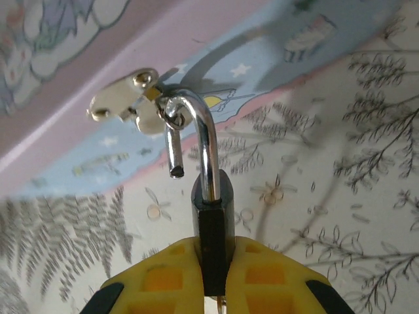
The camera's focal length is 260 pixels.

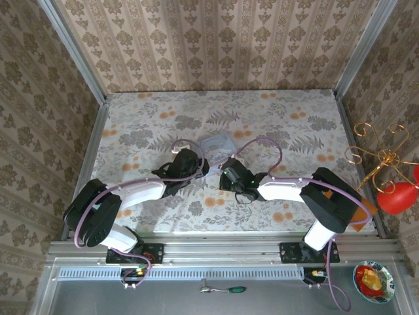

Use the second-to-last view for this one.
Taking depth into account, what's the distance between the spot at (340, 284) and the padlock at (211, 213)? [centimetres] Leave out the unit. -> 6.3
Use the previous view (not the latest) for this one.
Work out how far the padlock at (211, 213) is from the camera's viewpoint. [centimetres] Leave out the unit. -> 7.4
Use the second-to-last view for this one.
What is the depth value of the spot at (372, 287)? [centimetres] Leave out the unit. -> 9.2
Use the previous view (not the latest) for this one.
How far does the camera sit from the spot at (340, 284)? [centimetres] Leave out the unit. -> 9.6
